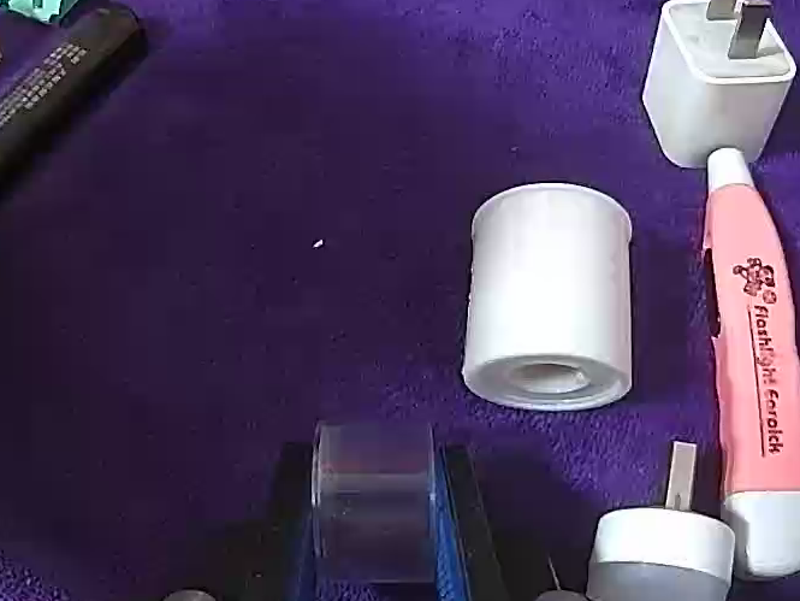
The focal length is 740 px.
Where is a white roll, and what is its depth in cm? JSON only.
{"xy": [551, 296], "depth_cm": 11.4}
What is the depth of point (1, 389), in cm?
14.6
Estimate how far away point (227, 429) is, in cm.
13.7
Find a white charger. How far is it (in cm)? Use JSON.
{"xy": [717, 80], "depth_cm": 13.3}
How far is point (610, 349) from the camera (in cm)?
11.2
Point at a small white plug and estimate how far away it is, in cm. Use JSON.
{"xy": [661, 561], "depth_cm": 9.6}
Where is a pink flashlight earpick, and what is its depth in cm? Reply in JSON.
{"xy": [757, 375], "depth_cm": 11.8}
